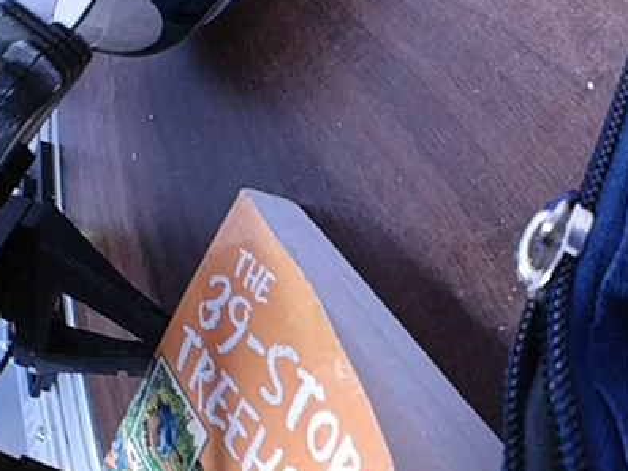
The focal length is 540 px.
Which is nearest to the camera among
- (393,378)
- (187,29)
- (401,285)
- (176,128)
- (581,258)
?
(581,258)

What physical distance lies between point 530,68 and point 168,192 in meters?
0.165

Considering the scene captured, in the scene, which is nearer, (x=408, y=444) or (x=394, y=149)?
(x=408, y=444)

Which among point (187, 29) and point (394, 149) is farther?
point (187, 29)

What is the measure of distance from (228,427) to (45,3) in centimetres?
44.9

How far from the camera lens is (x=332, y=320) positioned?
0.117m

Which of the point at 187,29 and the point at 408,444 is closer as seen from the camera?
the point at 408,444

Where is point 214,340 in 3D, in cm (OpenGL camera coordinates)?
(-2.9, -3.0, -15.0)

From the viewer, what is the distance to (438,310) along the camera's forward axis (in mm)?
125

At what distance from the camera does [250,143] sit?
0.193m

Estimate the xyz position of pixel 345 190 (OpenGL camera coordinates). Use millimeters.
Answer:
(9, 13, -154)

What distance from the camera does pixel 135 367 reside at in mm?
188

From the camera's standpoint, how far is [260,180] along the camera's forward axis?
0.606ft

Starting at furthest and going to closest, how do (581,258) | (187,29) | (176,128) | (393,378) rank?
1. (176,128)
2. (187,29)
3. (393,378)
4. (581,258)

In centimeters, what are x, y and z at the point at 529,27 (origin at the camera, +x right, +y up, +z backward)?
(5.2, 5.3, -12.0)

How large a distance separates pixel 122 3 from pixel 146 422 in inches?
6.03

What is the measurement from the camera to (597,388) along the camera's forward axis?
57 mm

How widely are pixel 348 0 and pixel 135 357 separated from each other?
14.6cm

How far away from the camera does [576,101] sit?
10.8cm

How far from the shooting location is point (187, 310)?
163 millimetres

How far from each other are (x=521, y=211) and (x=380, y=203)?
0.136 feet

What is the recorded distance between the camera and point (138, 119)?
27.5 centimetres

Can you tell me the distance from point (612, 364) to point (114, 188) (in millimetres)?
269
